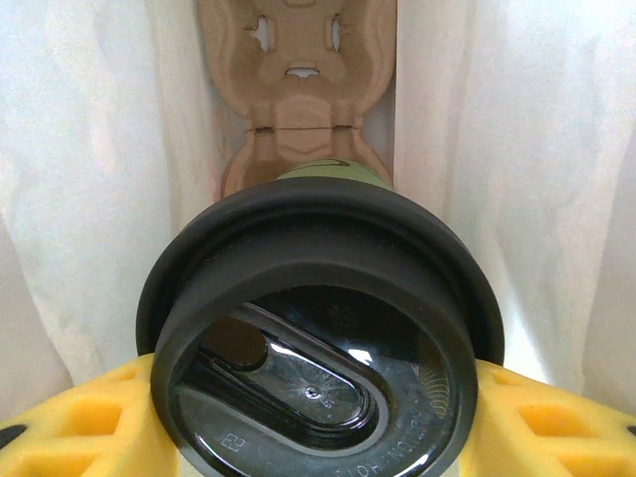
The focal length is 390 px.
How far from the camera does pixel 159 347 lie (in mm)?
74

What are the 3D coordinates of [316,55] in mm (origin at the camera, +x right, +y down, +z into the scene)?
(-4, -114, 246)

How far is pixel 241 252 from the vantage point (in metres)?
0.076

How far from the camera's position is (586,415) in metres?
0.070

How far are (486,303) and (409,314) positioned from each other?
0.025 meters

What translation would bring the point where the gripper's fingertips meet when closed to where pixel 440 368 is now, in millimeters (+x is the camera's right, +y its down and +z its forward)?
(24, -8, -14)

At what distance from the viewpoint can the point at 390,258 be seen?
0.247 feet

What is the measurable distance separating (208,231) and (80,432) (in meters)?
0.044

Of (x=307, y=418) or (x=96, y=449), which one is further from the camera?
(x=307, y=418)

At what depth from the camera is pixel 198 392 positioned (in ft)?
0.264

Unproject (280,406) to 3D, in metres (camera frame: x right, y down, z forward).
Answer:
(-0.009, 0.039, 0.088)

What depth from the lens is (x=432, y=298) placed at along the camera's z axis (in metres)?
0.074

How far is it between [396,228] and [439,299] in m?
0.017

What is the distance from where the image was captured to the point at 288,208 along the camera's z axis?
0.262ft

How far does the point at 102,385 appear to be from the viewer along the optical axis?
78 millimetres

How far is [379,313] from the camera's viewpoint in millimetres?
77

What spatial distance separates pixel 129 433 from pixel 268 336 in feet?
0.097

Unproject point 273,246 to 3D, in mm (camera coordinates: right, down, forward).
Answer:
(-9, 2, 74)

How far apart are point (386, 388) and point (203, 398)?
0.039 meters

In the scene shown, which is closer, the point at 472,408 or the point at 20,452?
the point at 20,452

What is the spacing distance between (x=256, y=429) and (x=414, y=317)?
0.044 metres

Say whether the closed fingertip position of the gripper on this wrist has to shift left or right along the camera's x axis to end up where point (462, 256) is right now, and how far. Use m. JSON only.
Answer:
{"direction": "right", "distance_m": 0.030}

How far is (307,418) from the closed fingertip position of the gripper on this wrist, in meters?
0.009
